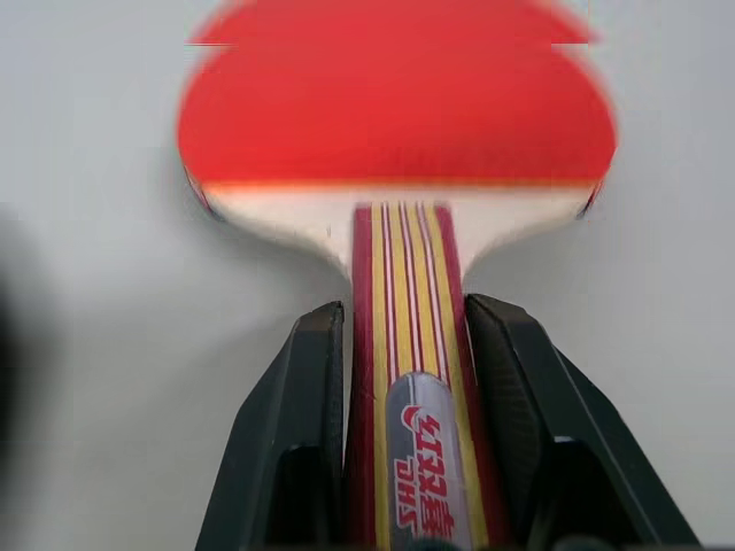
How far are the spot at pixel column 528, row 327 and the spot at pixel column 360, row 280 from each other in cm? A rough figure will do.
4 cm
Would you say the spot at pixel column 318, row 363 sits under 3.9 cm away from the camera? Return a boolean.
false
Compute the depth of the spot at pixel column 360, row 280 in camera coordinates. (Unit: cm) A rough figure will do.
10 cm
What's the 3D distance the spot at pixel column 318, row 363 to the spot at pixel column 549, row 138 in cm? A rough figure will do.
9 cm
The spot at pixel column 355, row 258 is how far from the camera in cm? A rough figure will do.
10 cm
What's the distance from my viewpoint to the spot at pixel column 427, row 370 in cm? A rough figure will do.
8 cm
what depth is the spot at pixel column 549, row 138 at
(Unit: cm) A rough figure will do.
12 cm
Please report the distance between the lens and the spot at pixel column 518, row 517. (Unit: cm) A rough figure will do.
6 cm
